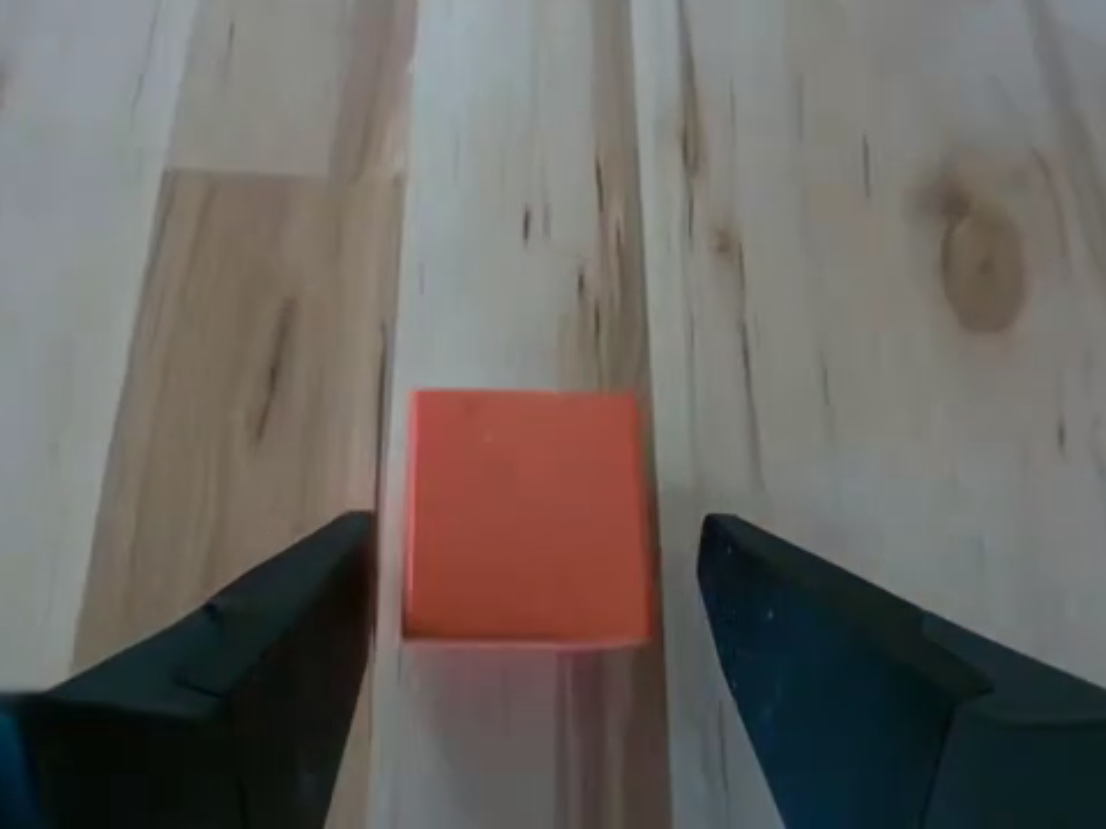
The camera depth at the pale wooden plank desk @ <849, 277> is 13.8 centimetres.
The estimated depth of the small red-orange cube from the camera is 9.1 centimetres.
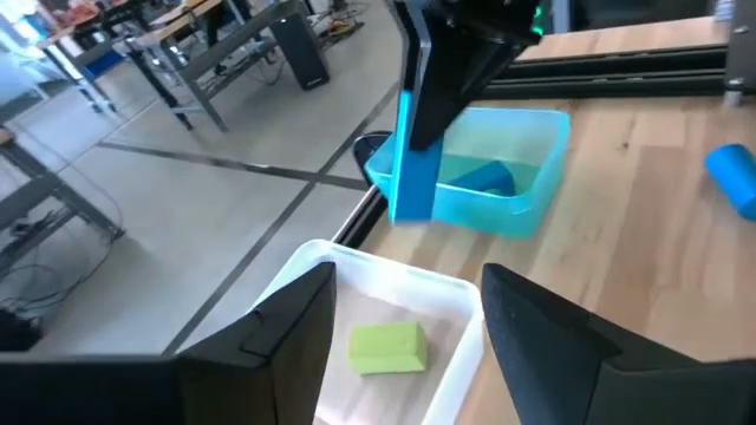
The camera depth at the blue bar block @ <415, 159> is 19.1 centimetres.
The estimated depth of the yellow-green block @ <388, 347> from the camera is 30.6 centimetres.
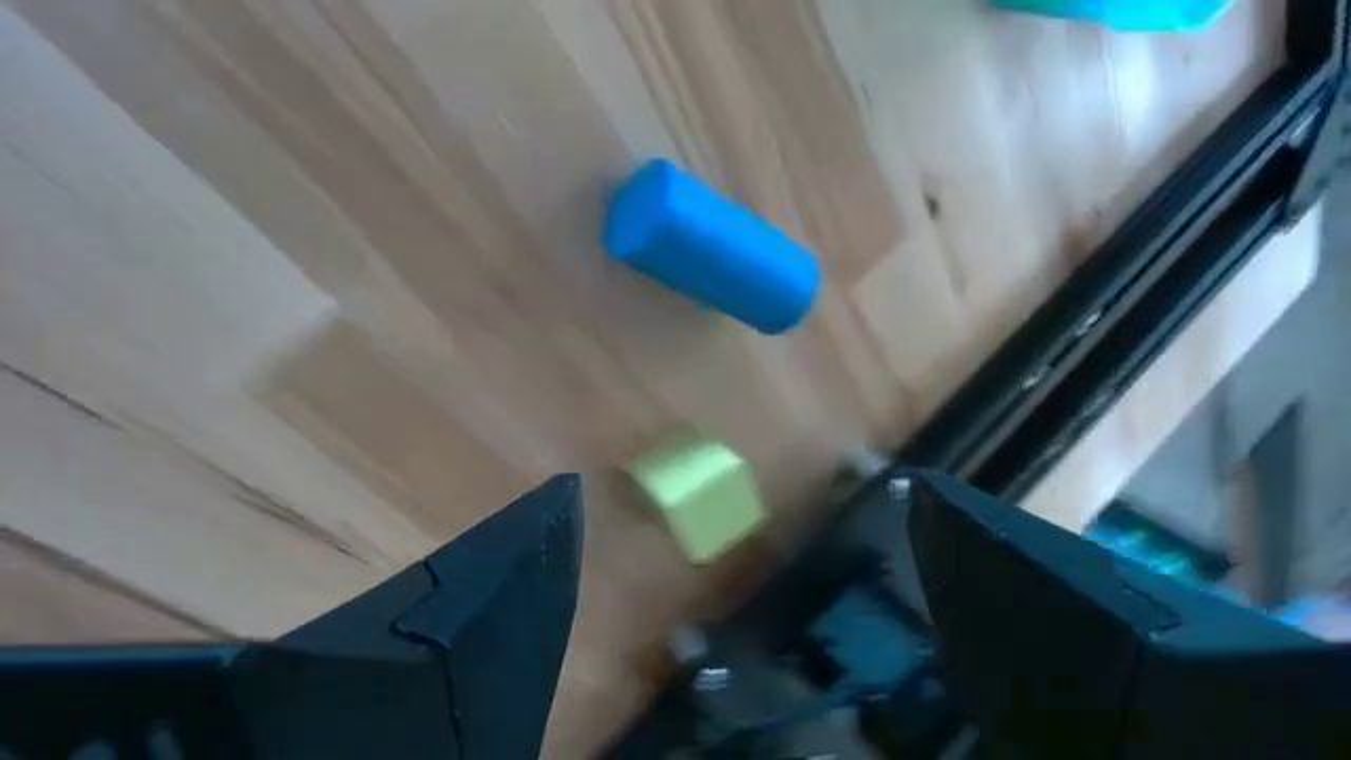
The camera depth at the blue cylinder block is 19.1 centimetres.
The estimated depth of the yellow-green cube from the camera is 22.4 centimetres.
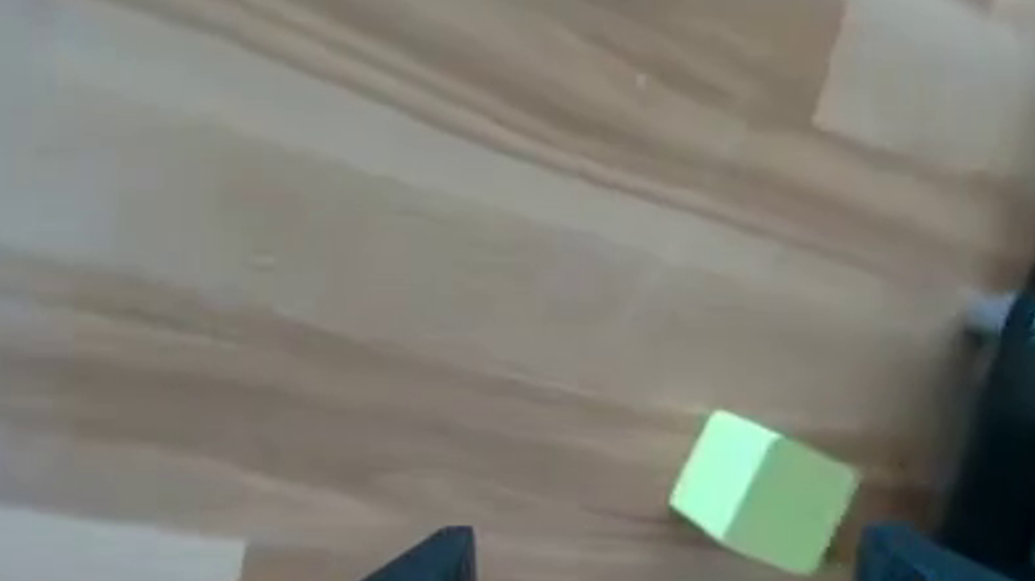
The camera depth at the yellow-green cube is 20.7 centimetres.
